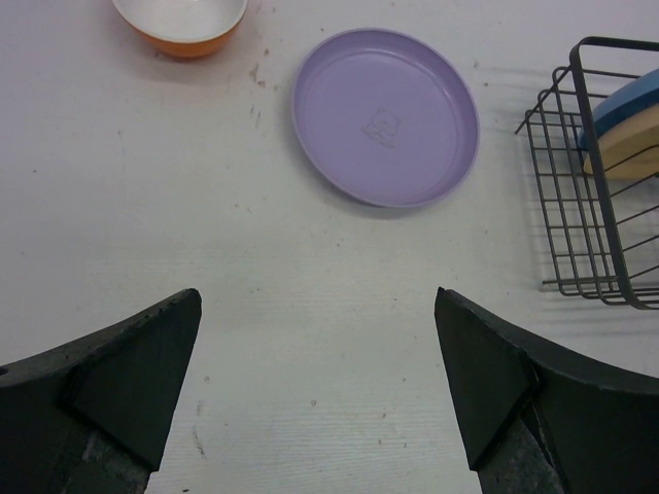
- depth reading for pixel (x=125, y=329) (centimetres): 9.9
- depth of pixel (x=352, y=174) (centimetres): 39.7
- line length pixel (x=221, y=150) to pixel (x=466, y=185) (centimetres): 25.5
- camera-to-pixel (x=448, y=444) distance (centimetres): 36.3
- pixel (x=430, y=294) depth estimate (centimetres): 39.2
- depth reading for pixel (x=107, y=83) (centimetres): 36.8
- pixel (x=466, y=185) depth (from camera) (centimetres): 43.0
